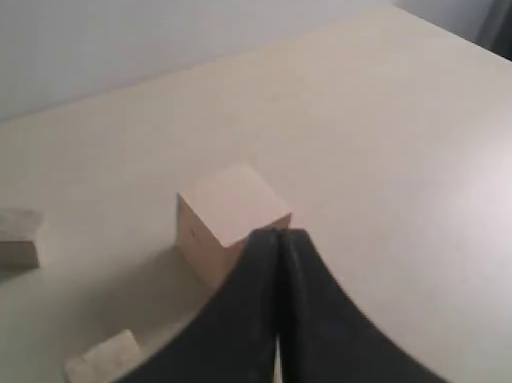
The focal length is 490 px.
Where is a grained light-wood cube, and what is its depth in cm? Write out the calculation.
Pixel: (232, 204)
Edges: (183, 252), (265, 182)
Size in the image = √((265 - 183)² + (252 - 182)²) = 108 px
Actual size ≈ 11.0 cm
Distance from the camera = focal length × actual size / size in the image = 490 × 11.0 / 108 = 49.9 cm
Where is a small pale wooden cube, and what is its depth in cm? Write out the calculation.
Pixel: (15, 234)
Edges: (13, 269), (18, 209)
Size in the image = √((18 - 13)² + (269 - 209)²) = 60 px
Actual size ≈ 5.6 cm
Distance from the camera = focal length × actual size / size in the image = 490 × 5.6 / 60 = 45.7 cm
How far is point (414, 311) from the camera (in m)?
0.484
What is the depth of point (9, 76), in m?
0.600
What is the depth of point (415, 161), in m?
0.666
